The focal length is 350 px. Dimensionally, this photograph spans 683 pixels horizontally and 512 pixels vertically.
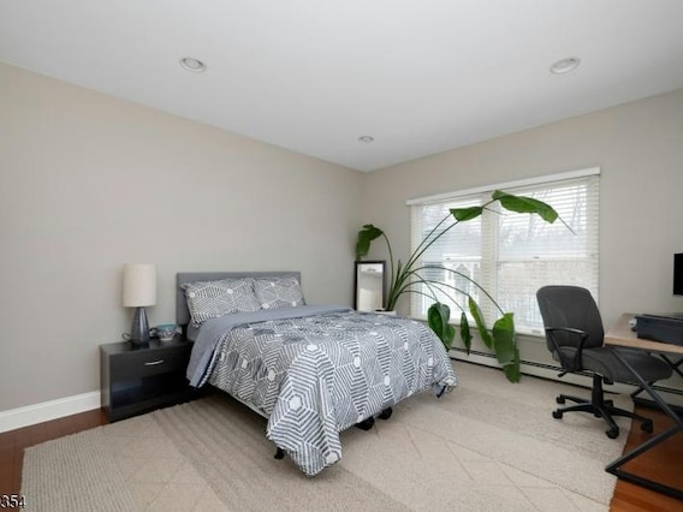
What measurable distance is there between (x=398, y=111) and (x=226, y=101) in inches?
60.2

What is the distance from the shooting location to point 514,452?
214 cm

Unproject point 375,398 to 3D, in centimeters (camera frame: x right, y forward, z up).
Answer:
(22, 230, -93)

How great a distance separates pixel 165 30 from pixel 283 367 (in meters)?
2.15

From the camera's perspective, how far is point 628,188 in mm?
2999

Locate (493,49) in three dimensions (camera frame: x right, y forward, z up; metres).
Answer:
(0.99, 2.28, 1.35)

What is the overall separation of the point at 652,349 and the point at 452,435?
1257 mm

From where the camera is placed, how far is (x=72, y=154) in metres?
2.78

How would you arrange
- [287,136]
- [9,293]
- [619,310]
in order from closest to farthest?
[9,293] → [619,310] → [287,136]

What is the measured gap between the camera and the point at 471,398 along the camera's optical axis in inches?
118

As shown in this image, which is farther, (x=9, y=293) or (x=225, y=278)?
(x=225, y=278)

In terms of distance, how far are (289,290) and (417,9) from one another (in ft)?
8.88

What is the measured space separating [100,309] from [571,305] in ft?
12.4

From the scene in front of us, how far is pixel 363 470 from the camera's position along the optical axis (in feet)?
6.43

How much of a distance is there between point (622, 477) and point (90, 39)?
4031 millimetres

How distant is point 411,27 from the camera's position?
2.09 metres

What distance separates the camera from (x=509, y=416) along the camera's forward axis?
265cm

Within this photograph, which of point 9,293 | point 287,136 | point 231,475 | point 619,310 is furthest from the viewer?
point 287,136

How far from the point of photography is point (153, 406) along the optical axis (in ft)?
8.99

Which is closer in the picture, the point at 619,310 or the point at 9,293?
the point at 9,293

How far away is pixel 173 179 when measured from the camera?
3.32 meters

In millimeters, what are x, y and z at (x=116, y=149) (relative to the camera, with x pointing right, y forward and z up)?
(-1895, 2988, 895)

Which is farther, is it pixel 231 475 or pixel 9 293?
pixel 9 293
